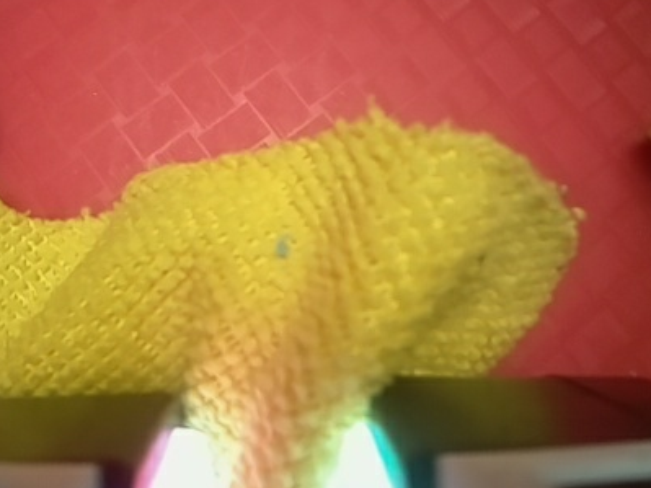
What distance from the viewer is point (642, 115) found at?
104 millimetres

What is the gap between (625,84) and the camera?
10.4 centimetres

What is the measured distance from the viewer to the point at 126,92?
8.8 cm

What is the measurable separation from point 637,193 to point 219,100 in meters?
0.077

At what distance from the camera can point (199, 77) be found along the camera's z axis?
3.55 inches

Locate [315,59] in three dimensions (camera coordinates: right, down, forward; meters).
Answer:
(-0.001, -0.032, 0.094)

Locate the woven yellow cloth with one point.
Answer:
[287, 260]

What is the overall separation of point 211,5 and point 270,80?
1.7 cm

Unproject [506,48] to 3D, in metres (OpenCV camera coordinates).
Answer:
(0.033, -0.035, 0.100)

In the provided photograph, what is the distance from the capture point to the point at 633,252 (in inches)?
3.97

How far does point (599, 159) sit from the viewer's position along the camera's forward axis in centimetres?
10.1

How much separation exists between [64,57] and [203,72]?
0.024 meters

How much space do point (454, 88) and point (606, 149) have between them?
0.098ft

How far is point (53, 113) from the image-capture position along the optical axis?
8.5 centimetres

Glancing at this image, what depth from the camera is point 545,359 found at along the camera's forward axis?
9.4 centimetres
